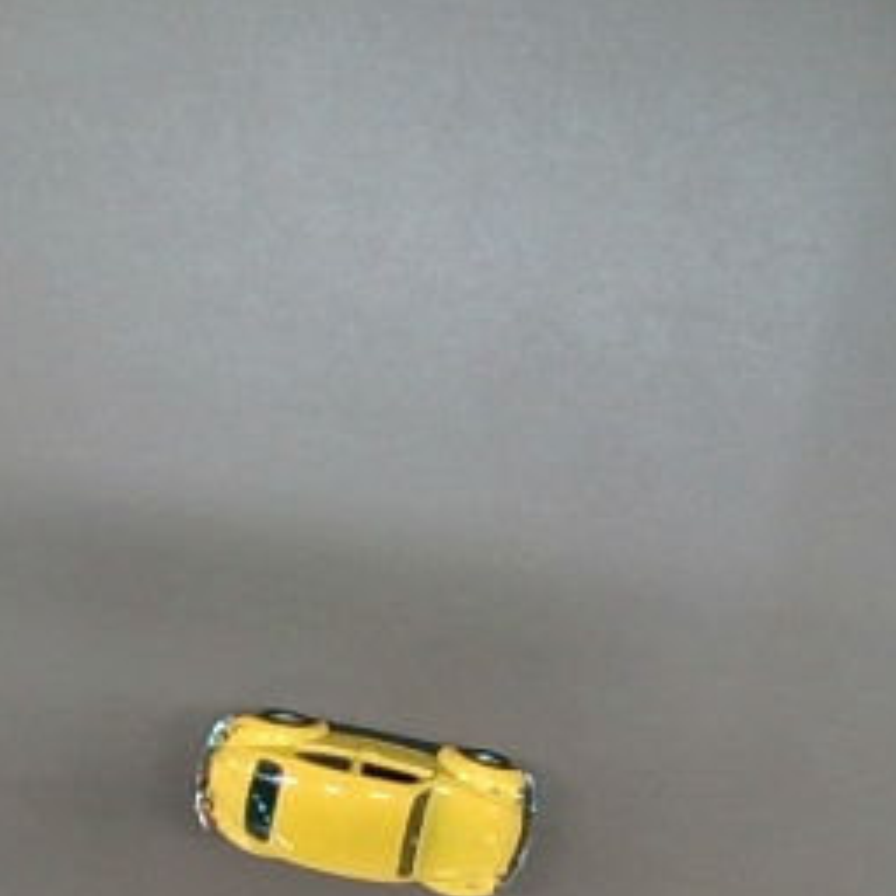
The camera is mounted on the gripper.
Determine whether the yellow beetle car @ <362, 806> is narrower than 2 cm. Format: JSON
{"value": false}

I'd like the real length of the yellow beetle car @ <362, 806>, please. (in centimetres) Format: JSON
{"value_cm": 10.8}

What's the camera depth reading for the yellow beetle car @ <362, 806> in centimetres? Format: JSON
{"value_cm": 42.7}

